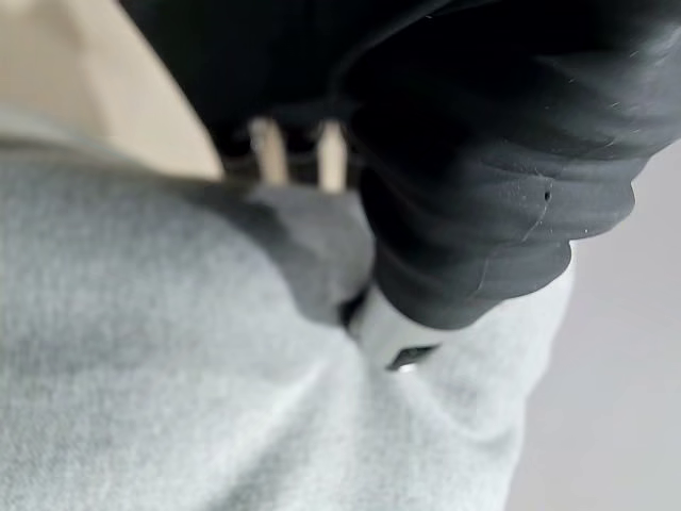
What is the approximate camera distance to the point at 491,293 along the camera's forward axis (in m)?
0.07

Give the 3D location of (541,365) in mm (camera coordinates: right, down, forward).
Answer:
(71, 33, 123)

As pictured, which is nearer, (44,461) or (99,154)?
(44,461)

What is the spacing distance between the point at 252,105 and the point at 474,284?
89 mm

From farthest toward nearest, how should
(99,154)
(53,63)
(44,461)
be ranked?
(53,63) > (99,154) > (44,461)

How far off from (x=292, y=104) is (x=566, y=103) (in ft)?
0.25

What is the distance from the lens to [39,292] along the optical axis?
0.266 feet

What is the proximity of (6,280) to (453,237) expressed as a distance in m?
0.10

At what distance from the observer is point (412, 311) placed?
73 mm

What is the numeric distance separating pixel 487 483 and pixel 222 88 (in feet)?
0.50

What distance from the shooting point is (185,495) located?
74 millimetres

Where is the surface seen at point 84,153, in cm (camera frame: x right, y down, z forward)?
(-7.9, -3.6, 10.0)

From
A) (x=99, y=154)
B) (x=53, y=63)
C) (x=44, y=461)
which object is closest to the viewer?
(x=44, y=461)

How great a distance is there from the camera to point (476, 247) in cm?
6.5

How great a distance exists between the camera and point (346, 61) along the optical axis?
0.219 ft

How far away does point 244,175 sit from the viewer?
0.12 metres

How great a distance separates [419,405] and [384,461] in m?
0.02

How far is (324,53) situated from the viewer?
8.1 cm

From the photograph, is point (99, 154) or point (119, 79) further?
point (119, 79)

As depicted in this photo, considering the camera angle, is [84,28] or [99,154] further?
[84,28]

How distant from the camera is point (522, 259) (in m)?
0.07

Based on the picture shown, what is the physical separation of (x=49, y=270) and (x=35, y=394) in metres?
0.03

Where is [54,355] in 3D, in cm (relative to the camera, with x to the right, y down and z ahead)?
(-6.9, 1.9, 7.8)
